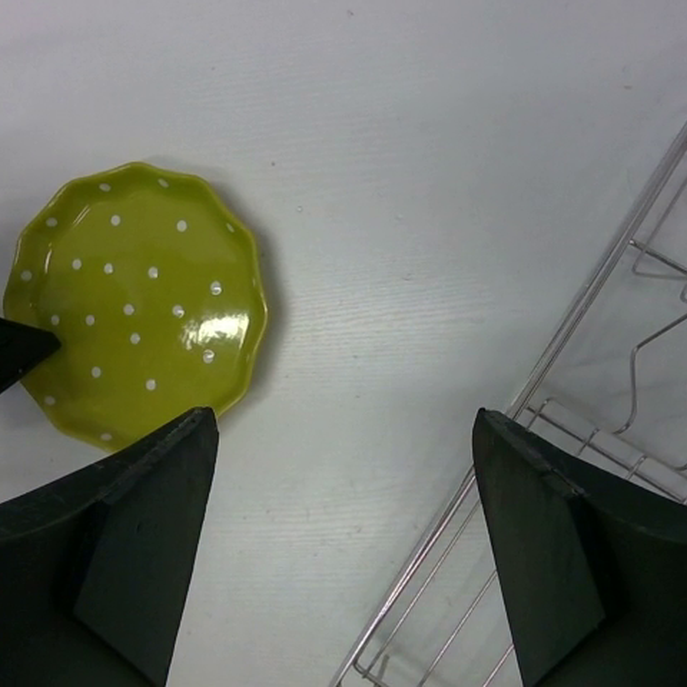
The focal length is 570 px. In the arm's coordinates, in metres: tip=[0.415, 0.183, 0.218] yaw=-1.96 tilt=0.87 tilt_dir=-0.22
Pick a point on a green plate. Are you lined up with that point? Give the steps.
Green plate: at (135, 265)
Going straight down, the gripper lands at: (412, 374)
Error right in the image: about -0.190 m
Error up in the image: about 0.075 m
Image right, in the arm's axes = (cos(yaw), sin(yaw)) = (cos(-1.96), sin(-1.96)) = (-0.379, -0.925)
Image up, in the arm's axes = (-sin(yaw), cos(yaw)) = (0.925, -0.379)
Move = error right * image right + error up * image up = -0.190 * (-0.379, -0.925) + 0.075 * (0.925, -0.379) = (0.141, 0.147) m
Goal = tip + move = (0.415, 0.183) + (0.141, 0.147) = (0.556, 0.330) m
Distance to move = sqrt(0.141^2 + 0.147^2) = 0.204 m
Lined up (within 0.02 m)? 0.204 >= 0.02, so no
